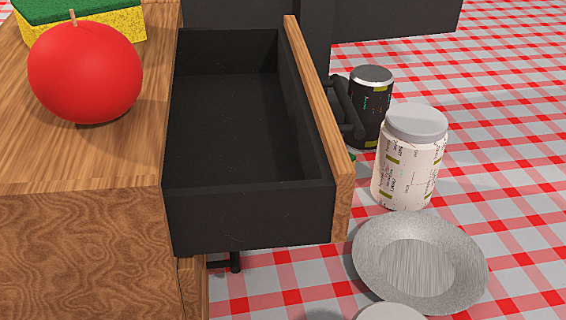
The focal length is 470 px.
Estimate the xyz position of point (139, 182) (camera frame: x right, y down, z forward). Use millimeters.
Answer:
(-84, 13, 281)

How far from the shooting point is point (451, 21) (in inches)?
32.68

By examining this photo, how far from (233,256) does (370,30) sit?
0.48 meters

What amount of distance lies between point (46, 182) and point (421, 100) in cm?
72.9

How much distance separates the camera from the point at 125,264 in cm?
31.6

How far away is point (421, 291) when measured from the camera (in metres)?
0.53

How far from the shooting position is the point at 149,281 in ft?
1.08

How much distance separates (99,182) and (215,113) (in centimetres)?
22.3

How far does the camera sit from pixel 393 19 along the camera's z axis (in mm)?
793

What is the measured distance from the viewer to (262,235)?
341 millimetres

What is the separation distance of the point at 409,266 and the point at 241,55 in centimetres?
31.7

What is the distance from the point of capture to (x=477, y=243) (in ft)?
1.95

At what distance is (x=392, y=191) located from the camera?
24.24 inches

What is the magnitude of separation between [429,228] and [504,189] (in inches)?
6.47

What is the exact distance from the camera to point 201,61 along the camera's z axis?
548 mm

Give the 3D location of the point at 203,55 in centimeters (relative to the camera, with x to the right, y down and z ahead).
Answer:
(-9.0, -11.9, 54.3)

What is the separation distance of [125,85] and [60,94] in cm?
3.7

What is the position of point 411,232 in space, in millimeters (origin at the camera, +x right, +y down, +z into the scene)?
(164, 92, 596)
